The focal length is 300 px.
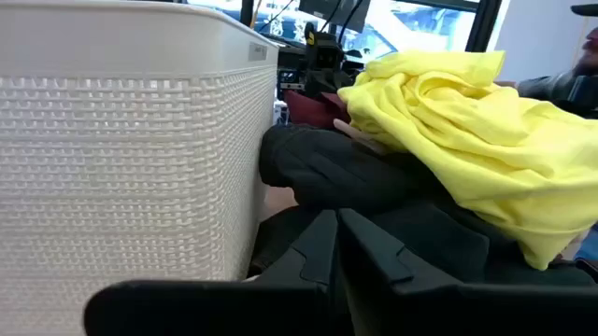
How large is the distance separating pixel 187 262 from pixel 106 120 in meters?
0.086

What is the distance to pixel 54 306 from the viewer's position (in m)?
0.177

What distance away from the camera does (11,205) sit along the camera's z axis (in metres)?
0.149

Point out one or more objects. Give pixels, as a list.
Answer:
- yellow garment (467, 121)

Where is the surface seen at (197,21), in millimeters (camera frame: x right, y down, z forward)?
(-44, -62, 125)

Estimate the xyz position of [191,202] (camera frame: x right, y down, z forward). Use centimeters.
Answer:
(-5.8, 1.6, 15.9)

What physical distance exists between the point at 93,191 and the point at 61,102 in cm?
4.5

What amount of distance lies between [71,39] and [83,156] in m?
0.052

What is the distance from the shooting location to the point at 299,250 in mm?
71

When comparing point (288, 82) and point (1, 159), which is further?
point (288, 82)

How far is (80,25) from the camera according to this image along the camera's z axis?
0.119 meters

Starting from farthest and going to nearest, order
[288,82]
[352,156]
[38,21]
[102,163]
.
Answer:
1. [288,82]
2. [352,156]
3. [102,163]
4. [38,21]

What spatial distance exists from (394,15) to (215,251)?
3566mm

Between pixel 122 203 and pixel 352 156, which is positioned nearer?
pixel 122 203

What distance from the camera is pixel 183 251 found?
16.8 centimetres

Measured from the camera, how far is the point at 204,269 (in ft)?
0.578

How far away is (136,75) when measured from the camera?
129 millimetres

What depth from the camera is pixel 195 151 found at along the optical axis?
5.89 inches
